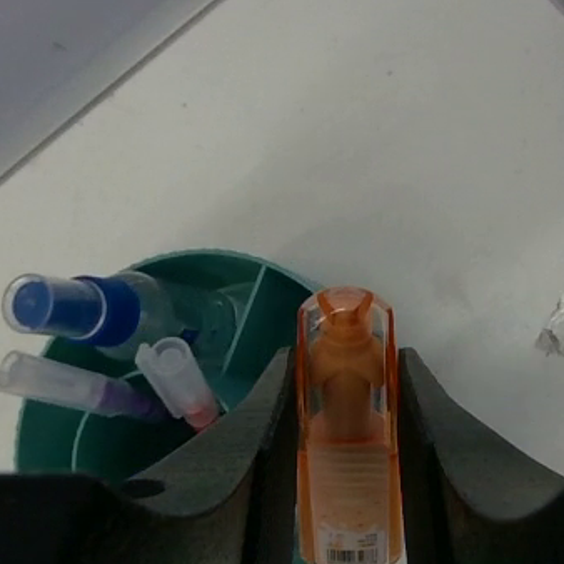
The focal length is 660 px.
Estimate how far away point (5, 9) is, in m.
0.336
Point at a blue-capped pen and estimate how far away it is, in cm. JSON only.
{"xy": [64, 306], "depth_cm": 18.9}
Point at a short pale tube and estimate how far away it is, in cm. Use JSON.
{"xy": [172, 372], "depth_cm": 18.1}
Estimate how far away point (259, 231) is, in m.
0.341
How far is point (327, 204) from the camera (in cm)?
33.6
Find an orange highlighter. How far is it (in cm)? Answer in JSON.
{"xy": [347, 451], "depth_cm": 14.2}
